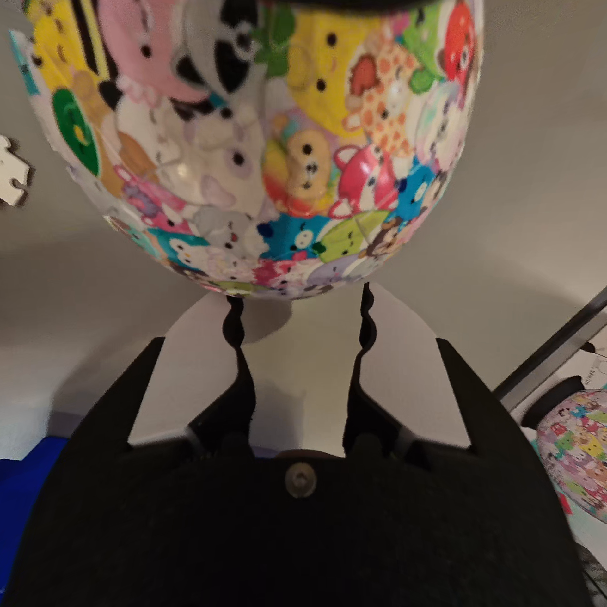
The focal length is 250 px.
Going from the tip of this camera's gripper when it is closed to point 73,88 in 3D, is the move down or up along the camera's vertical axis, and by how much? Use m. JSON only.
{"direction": "up", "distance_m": 0.028}

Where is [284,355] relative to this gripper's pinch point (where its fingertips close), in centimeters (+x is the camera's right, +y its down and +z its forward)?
(-1.7, 5.8, 8.8)

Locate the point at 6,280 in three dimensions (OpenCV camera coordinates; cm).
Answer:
(-19.6, -1.5, 16.8)

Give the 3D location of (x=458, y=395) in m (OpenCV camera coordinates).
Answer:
(0.043, 0.025, 0.070)

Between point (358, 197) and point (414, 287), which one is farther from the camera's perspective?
point (414, 287)

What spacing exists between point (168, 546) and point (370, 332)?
7.8 cm

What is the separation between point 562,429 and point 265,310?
339 mm

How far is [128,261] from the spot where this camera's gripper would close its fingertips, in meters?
0.12

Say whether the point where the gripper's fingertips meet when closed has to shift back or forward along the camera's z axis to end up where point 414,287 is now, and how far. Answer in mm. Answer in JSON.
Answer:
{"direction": "forward", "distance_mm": 76}

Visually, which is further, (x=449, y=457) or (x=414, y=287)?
(x=414, y=287)

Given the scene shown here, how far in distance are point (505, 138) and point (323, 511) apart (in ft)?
0.79

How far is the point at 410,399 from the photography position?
6.9 centimetres

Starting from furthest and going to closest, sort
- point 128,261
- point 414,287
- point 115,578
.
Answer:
point 414,287 → point 128,261 → point 115,578

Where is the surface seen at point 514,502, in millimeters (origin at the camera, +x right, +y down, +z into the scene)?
(41, 39, 50)

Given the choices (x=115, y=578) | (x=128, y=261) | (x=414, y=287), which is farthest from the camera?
(x=414, y=287)

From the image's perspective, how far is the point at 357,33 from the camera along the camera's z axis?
39 mm

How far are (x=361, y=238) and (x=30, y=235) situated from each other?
21.0cm

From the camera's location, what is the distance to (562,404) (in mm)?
279

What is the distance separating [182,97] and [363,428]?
0.281ft

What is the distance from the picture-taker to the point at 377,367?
7.8cm

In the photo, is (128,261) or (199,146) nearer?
(199,146)

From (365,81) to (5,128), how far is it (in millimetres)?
200

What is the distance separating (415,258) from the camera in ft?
0.68

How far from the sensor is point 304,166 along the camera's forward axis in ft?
0.15

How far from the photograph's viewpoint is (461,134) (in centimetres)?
6.1

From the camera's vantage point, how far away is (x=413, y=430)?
6.2 cm

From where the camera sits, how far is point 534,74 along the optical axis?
161 millimetres
